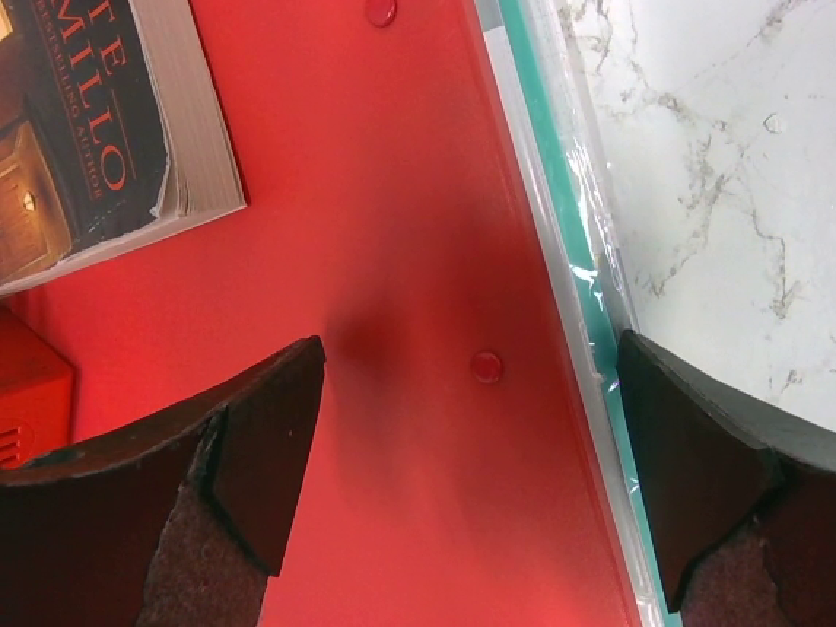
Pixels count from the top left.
If you faced the camera, which of your ears, right or left, would be nearer to the dark cover at 82,134?
1. left 2. right

2

If the arm picks up objects in order from the right of the image to the left, which does it grab first, the book at 118,161 or the red plastic folder at 453,509?
1. the book 2. the red plastic folder

2

Scanning the photo bottom row first and moving up, which gets encountered earlier, the book at 118,161 or the red plastic folder at 453,509?
1. the red plastic folder 2. the book

1

Scanning the photo from top to bottom, which of the red plastic folder at 453,509 or the book at 118,161 would you reach last?
1. the red plastic folder 2. the book

1

If this photo is mirrored horizontally, which side of the red plastic folder at 453,509 will the book at 118,161 be on, right or left?
1. left 2. right

2

